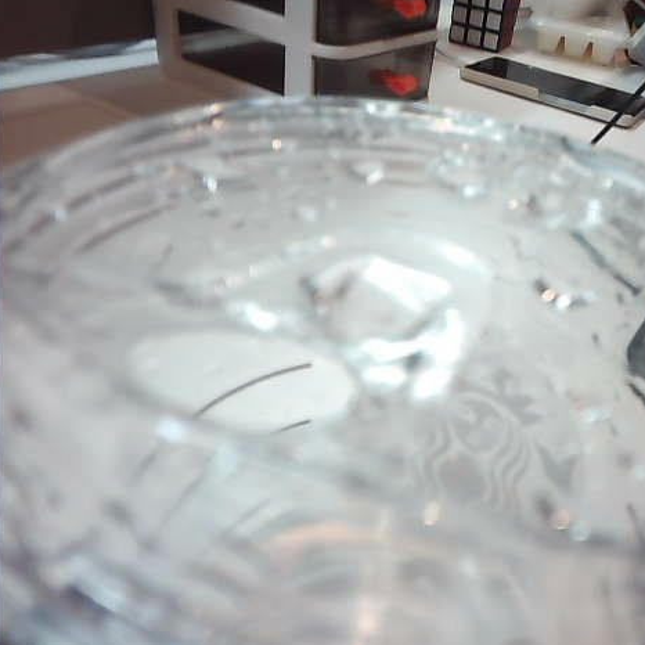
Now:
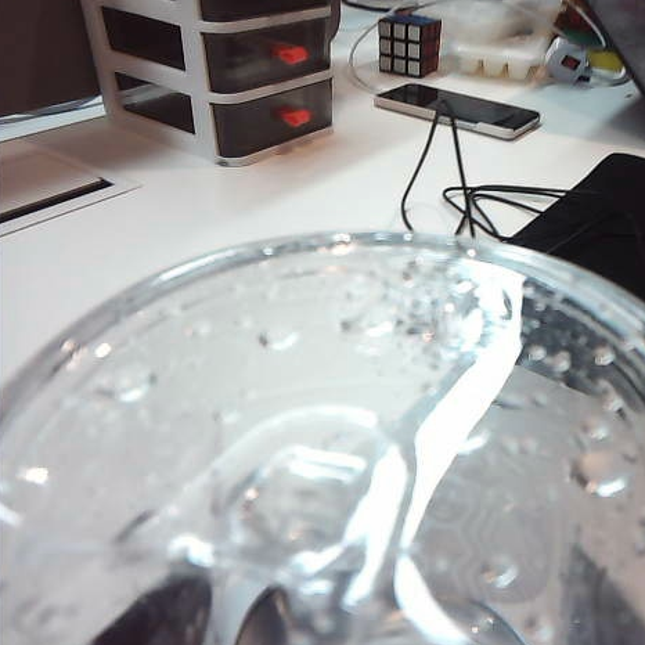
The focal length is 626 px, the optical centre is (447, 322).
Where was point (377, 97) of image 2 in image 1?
[464, 69]
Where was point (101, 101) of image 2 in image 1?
[154, 46]
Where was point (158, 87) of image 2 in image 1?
[239, 34]
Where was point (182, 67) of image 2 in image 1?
[280, 10]
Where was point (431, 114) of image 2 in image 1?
[530, 92]
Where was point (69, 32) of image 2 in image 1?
out of view
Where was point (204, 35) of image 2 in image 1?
out of view
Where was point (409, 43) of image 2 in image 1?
[488, 12]
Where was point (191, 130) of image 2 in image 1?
[278, 89]
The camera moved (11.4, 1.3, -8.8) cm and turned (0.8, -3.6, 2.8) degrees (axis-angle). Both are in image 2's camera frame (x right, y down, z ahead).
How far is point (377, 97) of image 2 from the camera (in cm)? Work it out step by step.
In image 1: (464, 69)
Lens distortion: small
Corrected for the turn = (464, 69) rotated by (-0.8, 3.6, -2.8) degrees = (491, 77)
Parallax in x = 491 − 377 = 114 px
Pixels from centre = 491 − 447 = 44 px
Depth = (focal length × move right − pixels from centre × move ahead) / parallax = (626 × 11.4 − 44 × (-8.8)) / 114 = (7136.4 − (-387.2)) / 114 = 7523.6 / 114 = 66.0 cm
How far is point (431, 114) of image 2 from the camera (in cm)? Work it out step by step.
In image 1: (530, 92)
Lens distortion: small
Corrected for the turn = (530, 92) rotated by (-0.8, 3.6, -2.8) degrees = (559, 95)
Parallax in x = 559 − 431 = 128 px
Pixels from centre = 559 − 447 = 112 px
Depth = (focal length × move right − pixels from centre × move ahead) / parallax = (626 × 11.4 − 112 × (-8.8)) / 128 = (7136.4 − (-985.6)) / 128 = 8122 / 128 = 63.5 cm
